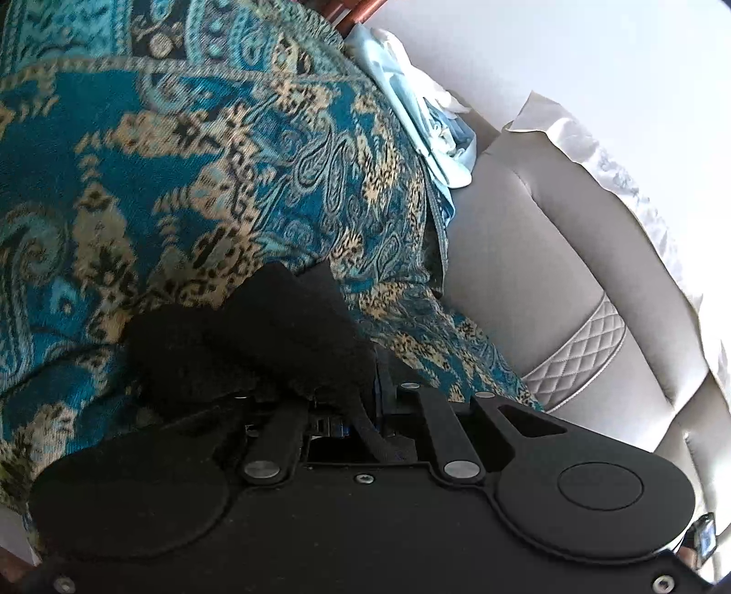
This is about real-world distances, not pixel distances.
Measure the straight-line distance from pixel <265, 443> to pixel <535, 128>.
0.661 m.
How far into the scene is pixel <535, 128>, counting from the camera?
0.527 m.
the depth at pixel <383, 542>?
0.042 m.
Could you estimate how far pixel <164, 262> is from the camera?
0.140 m.
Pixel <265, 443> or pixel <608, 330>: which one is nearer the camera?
Pixel <265, 443>.
